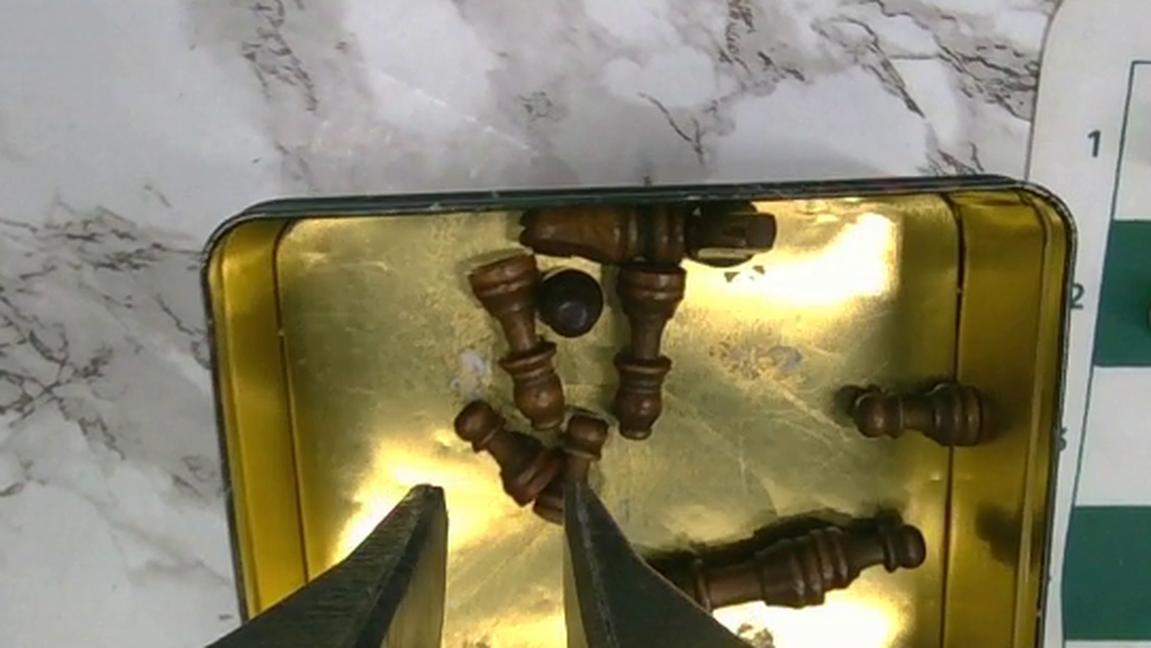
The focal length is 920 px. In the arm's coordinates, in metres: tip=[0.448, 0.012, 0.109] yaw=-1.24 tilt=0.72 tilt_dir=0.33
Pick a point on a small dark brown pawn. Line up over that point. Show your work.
Small dark brown pawn: pixel (529, 464)
Going straight down, the gripper lands at: (515, 415)
Error right in the image ≈ 0.003 m
Error up in the image ≈ -0.012 m
Image right, in the arm's axes = (cos(yaw), sin(yaw)) = (cos(-1.24), sin(-1.24)) = (0.325, -0.946)
Image up, in the arm's axes = (-sin(yaw), cos(yaw)) = (0.946, 0.325)
Move = error right × image right + error up × image up = 0.003 × (0.325, -0.946) + (-0.012) × (0.946, 0.325) = (-0.010, -0.007) m
Target = tip + move = (0.448, 0.012) + (-0.010, -0.007) = (0.438, 0.005) m
Distance to move = √((-0.010)² + (-0.007)²) = 0.012 m
Lined up to begin with (within 0.02 m)? 0.012 < 0.02, so yes
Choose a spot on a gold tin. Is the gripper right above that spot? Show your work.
Gold tin: pixel (905, 287)
Going straight down, the gripper lands at: (515, 415)
Error right in the image ≈ 0.097 m
Error up in the image ≈ 0.031 m
Image right, in the arm's axes = (cos(yaw), sin(yaw)) = (cos(-1.24), sin(-1.24)) = (0.325, -0.946)
Image up, in the arm's axes = (-sin(yaw), cos(yaw)) = (0.946, 0.325)
Move = error right × image right + error up × image up = 0.097 × (0.325, -0.946) + 0.031 × (0.946, 0.325) = (0.061, -0.082) m
Target = tip + move = (0.448, 0.012) + (0.061, -0.082) = (0.509, -0.070) m
Distance to move = √(0.061² + (-0.082)²) = 0.102 m
Lined up (within 0.02 m)? 0.102 ≥ 0.02, so no
